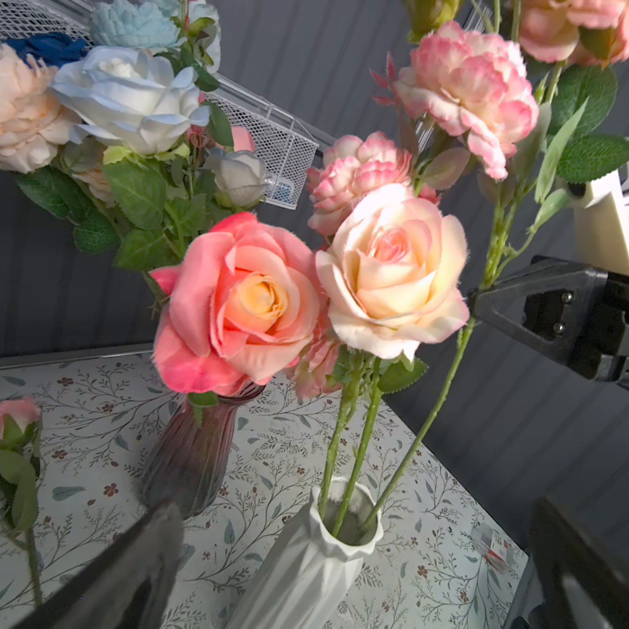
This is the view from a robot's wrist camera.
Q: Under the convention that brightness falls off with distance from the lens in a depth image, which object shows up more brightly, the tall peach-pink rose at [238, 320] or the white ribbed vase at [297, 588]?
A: the tall peach-pink rose
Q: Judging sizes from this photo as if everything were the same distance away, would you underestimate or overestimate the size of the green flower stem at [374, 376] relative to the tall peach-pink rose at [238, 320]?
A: underestimate
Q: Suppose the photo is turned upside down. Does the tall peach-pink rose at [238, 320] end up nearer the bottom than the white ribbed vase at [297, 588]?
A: yes
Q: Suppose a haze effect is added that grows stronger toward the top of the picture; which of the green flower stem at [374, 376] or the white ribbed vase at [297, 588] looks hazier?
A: the green flower stem
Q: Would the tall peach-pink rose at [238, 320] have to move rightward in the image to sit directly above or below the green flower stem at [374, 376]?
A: yes
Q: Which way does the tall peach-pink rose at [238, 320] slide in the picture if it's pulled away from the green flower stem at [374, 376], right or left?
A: left
